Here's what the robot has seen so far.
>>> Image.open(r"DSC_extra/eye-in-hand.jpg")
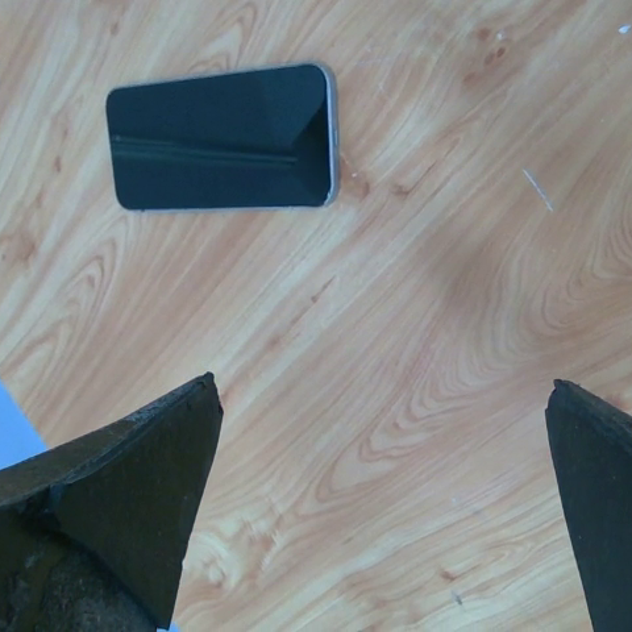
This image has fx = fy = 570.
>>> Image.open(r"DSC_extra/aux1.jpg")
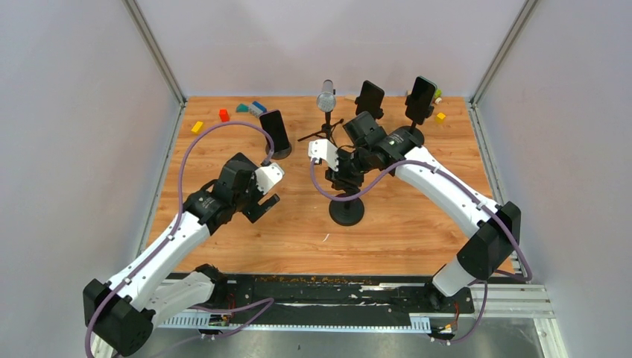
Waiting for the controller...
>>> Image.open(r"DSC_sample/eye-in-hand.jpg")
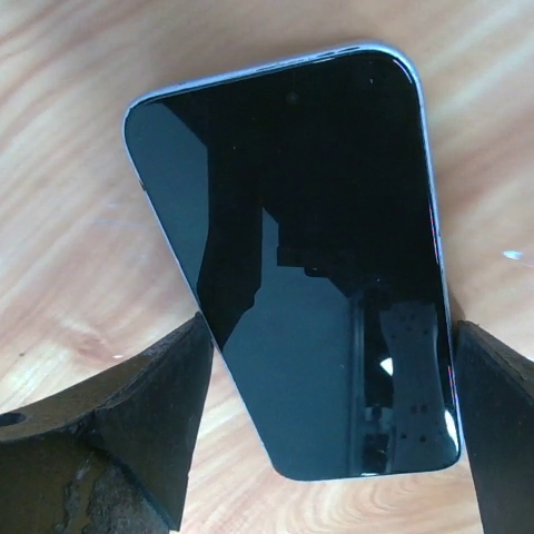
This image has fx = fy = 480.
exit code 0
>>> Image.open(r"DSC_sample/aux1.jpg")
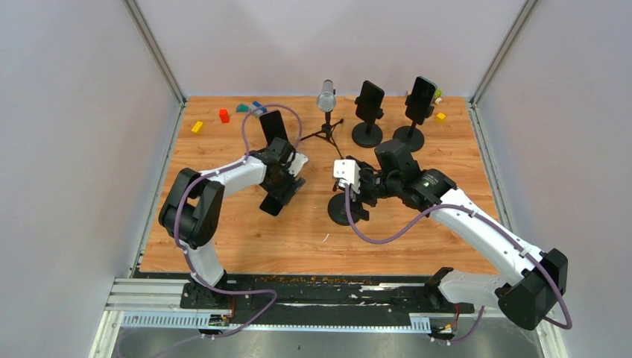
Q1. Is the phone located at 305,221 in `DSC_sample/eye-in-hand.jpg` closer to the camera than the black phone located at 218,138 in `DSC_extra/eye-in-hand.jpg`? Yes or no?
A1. Yes.

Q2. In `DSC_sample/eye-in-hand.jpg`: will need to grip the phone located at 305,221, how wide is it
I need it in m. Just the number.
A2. 0.071

